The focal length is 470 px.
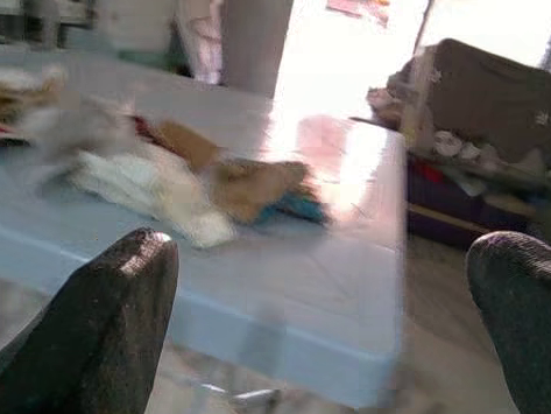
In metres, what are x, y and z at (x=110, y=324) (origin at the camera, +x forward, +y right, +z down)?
(0.064, -0.023, 0.016)

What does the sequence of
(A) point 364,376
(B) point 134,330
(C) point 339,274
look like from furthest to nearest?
(C) point 339,274
(A) point 364,376
(B) point 134,330

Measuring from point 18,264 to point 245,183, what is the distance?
0.602 ft

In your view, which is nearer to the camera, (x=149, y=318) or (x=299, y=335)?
(x=149, y=318)

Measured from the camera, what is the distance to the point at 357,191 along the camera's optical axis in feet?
1.781

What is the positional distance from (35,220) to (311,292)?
19.2 centimetres

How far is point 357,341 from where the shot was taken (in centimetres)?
27.3

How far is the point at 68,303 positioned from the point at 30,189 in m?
0.333

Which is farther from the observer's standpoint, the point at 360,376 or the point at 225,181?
the point at 225,181

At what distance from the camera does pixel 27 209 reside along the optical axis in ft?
1.091

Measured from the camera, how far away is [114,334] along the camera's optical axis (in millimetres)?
66

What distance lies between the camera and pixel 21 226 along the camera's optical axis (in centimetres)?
31.0

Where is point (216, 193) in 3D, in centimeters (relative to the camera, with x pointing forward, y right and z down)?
(40.8, -5.1, -1.2)

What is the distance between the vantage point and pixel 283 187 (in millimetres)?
402

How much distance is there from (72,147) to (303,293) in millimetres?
214

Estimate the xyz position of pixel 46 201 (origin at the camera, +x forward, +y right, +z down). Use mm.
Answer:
(349, -168, -4)

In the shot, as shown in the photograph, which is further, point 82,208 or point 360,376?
point 82,208

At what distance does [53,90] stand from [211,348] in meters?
0.366

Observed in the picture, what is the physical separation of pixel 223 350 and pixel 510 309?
0.220m

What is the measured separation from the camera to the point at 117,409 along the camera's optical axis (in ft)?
0.229

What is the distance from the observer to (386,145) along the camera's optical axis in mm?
816

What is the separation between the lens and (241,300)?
0.287 m

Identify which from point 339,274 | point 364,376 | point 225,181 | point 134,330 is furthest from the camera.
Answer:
point 225,181
